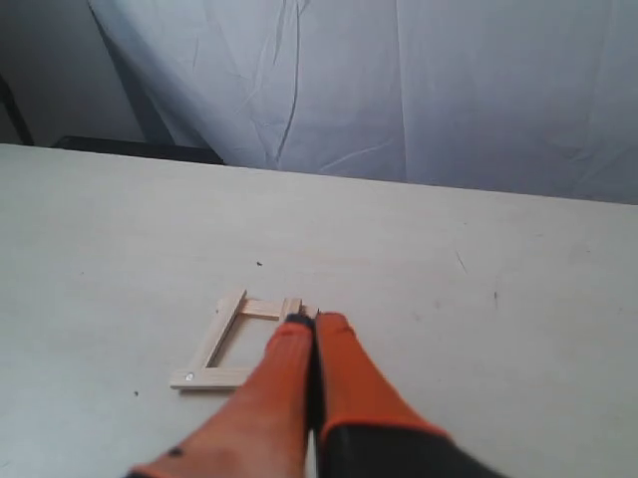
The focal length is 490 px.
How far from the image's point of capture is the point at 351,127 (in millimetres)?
804

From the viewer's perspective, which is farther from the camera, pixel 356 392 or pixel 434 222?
pixel 434 222

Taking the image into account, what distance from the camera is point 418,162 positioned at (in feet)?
2.610

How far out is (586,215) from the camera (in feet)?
1.883

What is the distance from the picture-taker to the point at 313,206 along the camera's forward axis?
659 millimetres

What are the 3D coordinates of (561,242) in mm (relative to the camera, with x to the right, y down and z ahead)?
(268, 26, 544)

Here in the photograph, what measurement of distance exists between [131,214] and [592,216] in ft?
1.950

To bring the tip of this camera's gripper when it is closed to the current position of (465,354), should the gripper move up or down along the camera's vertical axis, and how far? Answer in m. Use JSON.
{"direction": "down", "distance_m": 0.091}

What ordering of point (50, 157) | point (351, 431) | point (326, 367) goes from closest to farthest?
point (351, 431) → point (326, 367) → point (50, 157)

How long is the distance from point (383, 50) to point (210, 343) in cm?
46.1

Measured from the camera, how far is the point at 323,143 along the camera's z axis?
33.43 inches

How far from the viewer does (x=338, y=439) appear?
69mm

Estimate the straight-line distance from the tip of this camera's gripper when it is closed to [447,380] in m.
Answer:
0.346

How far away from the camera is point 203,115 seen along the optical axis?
36.19 inches

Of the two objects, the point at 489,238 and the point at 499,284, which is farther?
the point at 489,238

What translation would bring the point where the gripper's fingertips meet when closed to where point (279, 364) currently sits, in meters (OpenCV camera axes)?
(-0.006, -0.005, -0.030)

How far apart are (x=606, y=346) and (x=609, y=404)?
0.060m

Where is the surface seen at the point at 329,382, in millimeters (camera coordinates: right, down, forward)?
(2, 29, 86)

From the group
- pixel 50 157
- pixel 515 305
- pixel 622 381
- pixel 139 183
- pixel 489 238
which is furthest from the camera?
pixel 50 157

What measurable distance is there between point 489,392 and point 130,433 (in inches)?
12.16

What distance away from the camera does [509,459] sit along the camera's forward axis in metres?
0.370

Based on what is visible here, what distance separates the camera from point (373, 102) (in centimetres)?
75.6

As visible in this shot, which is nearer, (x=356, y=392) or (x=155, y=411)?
(x=356, y=392)

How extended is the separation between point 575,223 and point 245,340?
1.283 ft

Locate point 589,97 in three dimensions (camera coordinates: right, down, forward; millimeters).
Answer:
(343, -153, 625)

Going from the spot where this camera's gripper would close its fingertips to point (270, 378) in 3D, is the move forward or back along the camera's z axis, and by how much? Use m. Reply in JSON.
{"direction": "back", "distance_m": 0.035}

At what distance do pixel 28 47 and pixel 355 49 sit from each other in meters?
0.687
